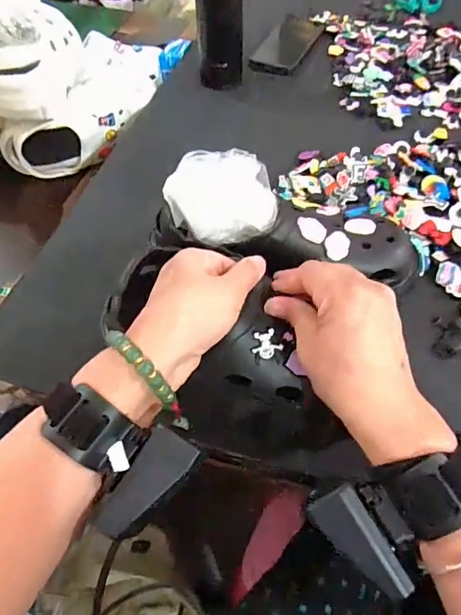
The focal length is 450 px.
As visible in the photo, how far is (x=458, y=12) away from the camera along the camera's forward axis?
2.589 ft

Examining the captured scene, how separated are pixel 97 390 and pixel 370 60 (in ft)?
2.200

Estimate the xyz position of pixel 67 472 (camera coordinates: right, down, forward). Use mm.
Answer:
(-92, 93, 256)

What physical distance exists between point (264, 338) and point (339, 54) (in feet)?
1.949

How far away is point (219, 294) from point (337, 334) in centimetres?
8.1

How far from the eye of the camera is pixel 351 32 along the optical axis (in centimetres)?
74.0

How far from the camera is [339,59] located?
2.331 feet

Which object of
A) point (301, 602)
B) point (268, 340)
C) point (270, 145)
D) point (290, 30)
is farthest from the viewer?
point (290, 30)

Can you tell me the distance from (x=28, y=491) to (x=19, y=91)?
57.2cm

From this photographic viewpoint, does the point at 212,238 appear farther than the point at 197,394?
Yes

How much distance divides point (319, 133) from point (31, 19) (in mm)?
427

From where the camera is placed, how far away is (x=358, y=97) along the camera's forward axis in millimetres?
648

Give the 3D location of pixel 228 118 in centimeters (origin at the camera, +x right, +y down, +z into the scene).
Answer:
(-0.2, -27.2, 65.7)

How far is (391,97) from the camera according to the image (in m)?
0.639

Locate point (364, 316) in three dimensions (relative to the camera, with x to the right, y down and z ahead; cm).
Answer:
(8.0, 0.5, 27.1)

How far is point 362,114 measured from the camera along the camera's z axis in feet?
2.059

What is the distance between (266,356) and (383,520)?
0.126 metres

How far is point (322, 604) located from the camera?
47.7cm

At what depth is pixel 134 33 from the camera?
99.8 centimetres

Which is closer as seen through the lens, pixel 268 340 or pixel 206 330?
pixel 206 330

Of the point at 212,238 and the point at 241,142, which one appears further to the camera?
the point at 241,142

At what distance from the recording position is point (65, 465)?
10.06 inches

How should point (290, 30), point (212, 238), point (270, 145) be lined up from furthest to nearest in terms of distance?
1. point (290, 30)
2. point (270, 145)
3. point (212, 238)
